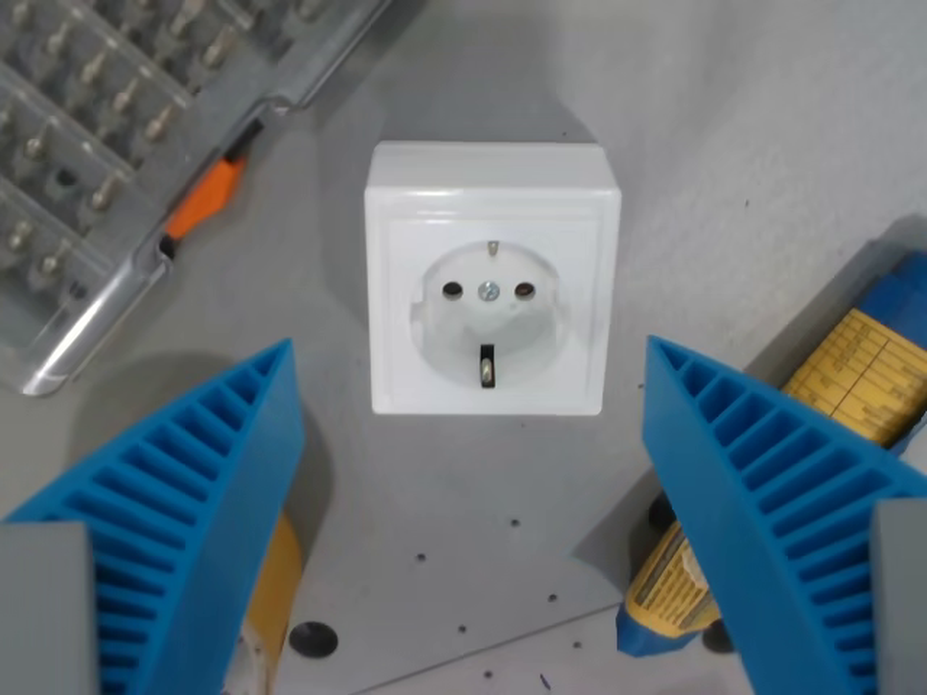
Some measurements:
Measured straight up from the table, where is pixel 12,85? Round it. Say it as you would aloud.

Two centimetres.

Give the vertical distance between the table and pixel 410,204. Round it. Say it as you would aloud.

Five centimetres.

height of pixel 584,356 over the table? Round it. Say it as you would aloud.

Five centimetres.

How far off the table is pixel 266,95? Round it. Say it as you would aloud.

Two centimetres.

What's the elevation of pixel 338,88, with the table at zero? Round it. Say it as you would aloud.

Zero centimetres.

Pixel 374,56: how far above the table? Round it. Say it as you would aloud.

Zero centimetres.

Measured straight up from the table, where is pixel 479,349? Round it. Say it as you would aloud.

Three centimetres.

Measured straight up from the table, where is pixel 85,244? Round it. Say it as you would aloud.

Two centimetres.

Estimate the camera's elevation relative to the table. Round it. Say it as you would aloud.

Twenty-five centimetres.

